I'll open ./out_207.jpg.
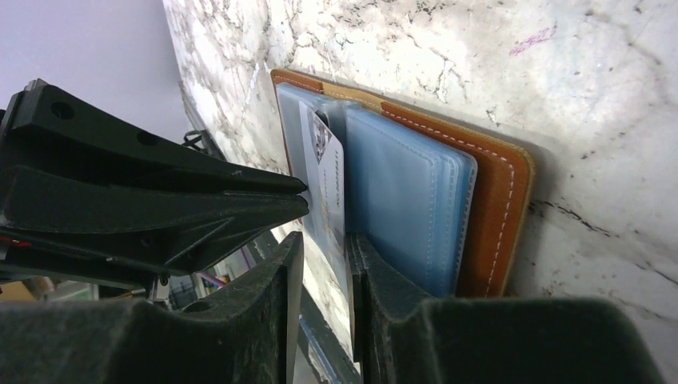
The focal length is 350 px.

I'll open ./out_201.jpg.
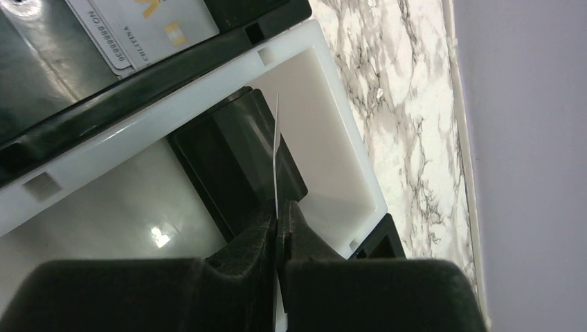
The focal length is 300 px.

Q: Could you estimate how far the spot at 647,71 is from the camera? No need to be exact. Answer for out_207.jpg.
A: 2 inches
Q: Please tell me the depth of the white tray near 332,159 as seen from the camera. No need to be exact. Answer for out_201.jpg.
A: 7 inches
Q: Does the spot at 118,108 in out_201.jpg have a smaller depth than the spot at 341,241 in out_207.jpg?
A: Yes
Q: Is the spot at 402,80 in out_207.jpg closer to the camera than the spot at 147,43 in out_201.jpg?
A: Yes
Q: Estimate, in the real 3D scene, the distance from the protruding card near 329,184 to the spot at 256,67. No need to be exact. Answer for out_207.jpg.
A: 5 inches
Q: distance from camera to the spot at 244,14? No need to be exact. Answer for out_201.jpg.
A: 6 inches
